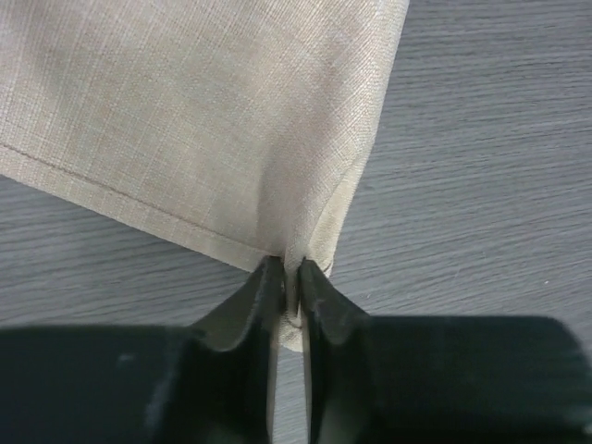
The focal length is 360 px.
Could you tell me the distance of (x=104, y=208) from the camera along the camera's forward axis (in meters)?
0.127

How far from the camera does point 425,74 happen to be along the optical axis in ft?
0.474

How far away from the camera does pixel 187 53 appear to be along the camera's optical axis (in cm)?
12.1

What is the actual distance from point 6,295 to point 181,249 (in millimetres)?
62

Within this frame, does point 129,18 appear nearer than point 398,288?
Yes

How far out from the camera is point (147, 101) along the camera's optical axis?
0.122 m

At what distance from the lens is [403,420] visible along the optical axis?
3.0cm

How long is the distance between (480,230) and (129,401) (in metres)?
0.184

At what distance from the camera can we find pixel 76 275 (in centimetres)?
13.2

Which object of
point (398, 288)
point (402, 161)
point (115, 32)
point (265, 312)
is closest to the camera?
point (265, 312)

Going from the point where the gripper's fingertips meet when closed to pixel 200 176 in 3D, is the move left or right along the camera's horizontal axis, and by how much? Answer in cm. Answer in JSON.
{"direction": "left", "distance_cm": 3.2}

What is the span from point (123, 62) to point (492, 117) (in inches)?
5.91

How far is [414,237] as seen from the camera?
0.170 meters

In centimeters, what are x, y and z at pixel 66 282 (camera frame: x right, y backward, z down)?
(-8.5, -13.2, 2.2)

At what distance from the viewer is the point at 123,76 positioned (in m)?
0.117

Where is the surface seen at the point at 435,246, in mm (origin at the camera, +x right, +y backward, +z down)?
(67, -176, 11)

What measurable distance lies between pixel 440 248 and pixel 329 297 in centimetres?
9.9

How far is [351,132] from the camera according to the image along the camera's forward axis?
136 mm

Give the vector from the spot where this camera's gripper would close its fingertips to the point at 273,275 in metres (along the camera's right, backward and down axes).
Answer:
(-0.005, 0.026, -0.001)

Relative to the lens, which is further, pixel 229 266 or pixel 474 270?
pixel 474 270

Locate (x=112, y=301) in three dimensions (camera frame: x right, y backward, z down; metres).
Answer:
(-0.071, -0.139, 0.030)

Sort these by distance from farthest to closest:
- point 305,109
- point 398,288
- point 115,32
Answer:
point 398,288
point 305,109
point 115,32

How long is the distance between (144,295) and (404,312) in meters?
0.123

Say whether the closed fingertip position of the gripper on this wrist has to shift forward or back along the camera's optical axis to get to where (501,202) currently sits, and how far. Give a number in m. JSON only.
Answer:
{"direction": "forward", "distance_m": 0.029}

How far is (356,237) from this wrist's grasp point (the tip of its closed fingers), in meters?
0.034

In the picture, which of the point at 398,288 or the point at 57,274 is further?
the point at 398,288

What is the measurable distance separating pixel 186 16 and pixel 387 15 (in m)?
0.069
